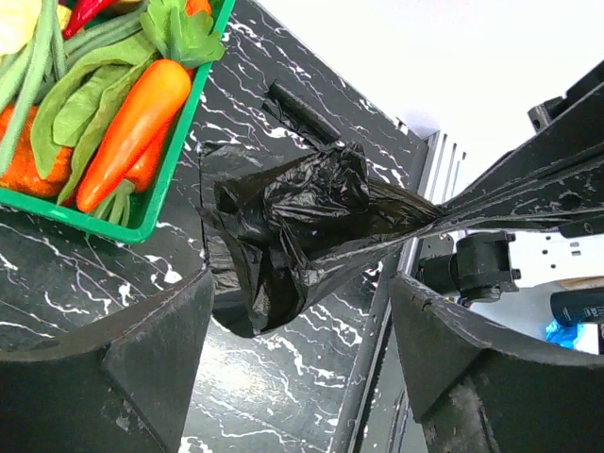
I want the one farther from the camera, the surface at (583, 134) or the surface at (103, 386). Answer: surface at (583, 134)
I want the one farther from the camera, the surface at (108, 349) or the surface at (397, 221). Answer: surface at (397, 221)
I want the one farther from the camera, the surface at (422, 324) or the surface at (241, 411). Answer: surface at (241, 411)
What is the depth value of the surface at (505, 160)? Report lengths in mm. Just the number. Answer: 179
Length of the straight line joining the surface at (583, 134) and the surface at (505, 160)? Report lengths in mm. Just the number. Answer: 34
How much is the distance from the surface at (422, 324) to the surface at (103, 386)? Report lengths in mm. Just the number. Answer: 81
